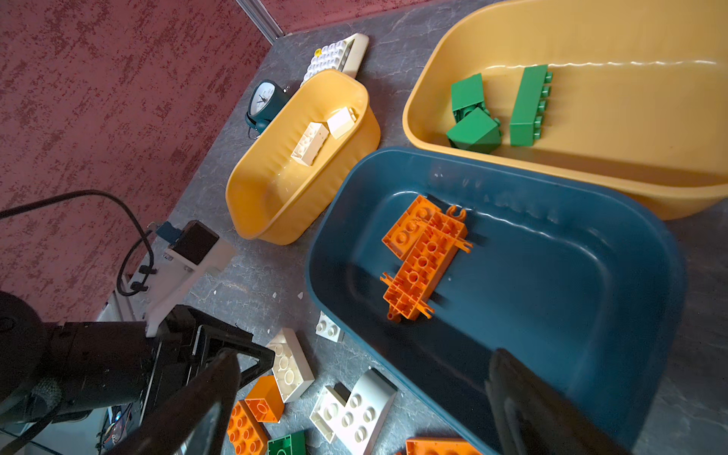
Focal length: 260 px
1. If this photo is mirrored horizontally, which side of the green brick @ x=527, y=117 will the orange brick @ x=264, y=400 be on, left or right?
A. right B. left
A. right
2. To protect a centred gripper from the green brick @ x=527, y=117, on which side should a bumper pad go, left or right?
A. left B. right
B. right
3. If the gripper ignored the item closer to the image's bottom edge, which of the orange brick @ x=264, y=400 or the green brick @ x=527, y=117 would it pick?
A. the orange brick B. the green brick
B. the green brick
